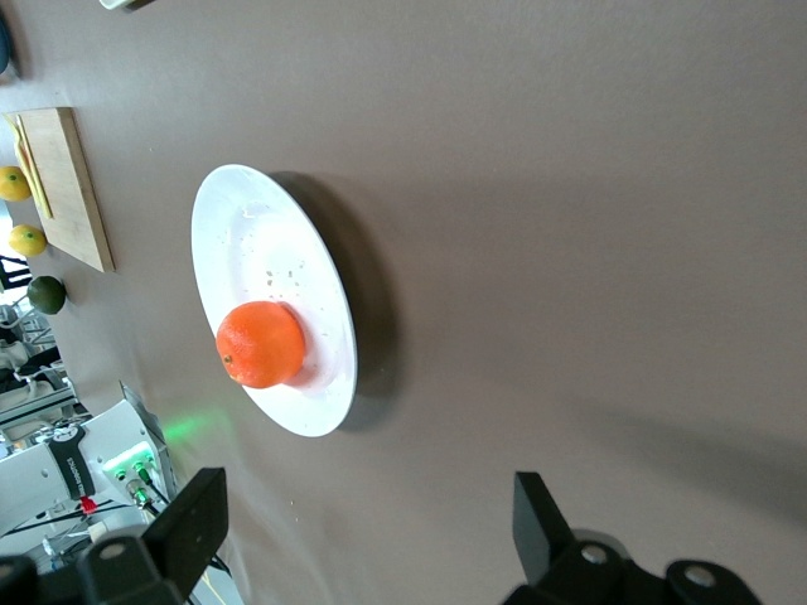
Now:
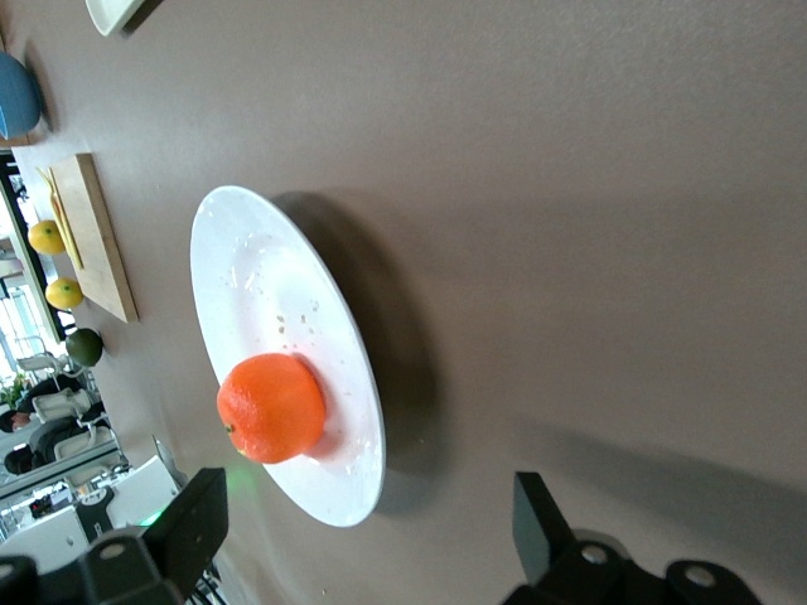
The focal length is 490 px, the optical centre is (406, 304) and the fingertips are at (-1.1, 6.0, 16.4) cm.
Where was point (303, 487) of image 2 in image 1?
[282, 408]
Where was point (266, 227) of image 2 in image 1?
[266, 199]
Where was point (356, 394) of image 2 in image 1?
[332, 335]
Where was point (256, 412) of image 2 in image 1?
[252, 347]
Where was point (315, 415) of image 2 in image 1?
[297, 351]
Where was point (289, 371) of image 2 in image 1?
[278, 315]
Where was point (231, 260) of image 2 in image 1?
[228, 222]
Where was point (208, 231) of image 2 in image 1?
[211, 198]
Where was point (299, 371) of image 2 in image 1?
[285, 316]
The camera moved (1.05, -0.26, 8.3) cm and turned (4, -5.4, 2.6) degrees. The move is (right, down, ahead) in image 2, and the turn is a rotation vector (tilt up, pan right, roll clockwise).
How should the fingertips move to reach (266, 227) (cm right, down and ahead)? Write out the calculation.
Same point in image 1: (266, 199)
Lens distortion: small
Corrected for the turn = (266, 199) rotated by (-4, 5.4, -2.6) degrees = (312, 241)
Shift in x = 312 - 266 = 46 px
Pixels from centre = 312 - 406 = -94 px
Depth = (focal length × move right - pixels from centre × move ahead) / shift = (490 × 1.05 - (-94) × 8.3) / 46 = (514.5 - (-780.2)) / 46 = 1294.7 / 46 = 28.1 cm
Right of the camera = (x - centre x) × depth / focal length = (266 - 406) × 28.1 / 490 = -8.0 cm
Down from the camera = (y - centre y) × depth / focal length = (227 - 304) × 28.1 / 490 = -4.4 cm
Offset = (right, down, depth) - fingertips = (-8.0, -4.4, 28.1) - (-1.1, 6.0, 16.4) = (-6.9, -10.4, 11.7) cm
Is that point where the fingertips would close? no
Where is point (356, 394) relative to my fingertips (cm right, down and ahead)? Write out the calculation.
Same point in image 1: (332, 335)
Lens distortion: small
Corrected for the turn = (332, 335) rotated by (-4, 5.4, -2.6) degrees = (381, 371)
Shift in x = 381 - 356 = 25 px
Pixels from centre = 381 - 406 = -25 px
Depth = (focal length × move right - pixels from centre × move ahead) / shift = (490 × 1.05 - (-25) × 8.3) / 25 = (514.5 - (-207.5)) / 25 = 722 / 25 = 28.9 cm
Right of the camera = (x - centre x) × depth / focal length = (356 - 406) × 28.9 / 490 = -2.9 cm
Down from the camera = (y - centre y) × depth / focal length = (394 - 304) × 28.9 / 490 = 5.3 cm
Offset = (right, down, depth) - fingertips = (-2.9, 5.3, 28.9) - (-1.1, 6.0, 16.4) = (-1.8, -0.7, 12.5) cm
Is that point where the fingertips would close? no
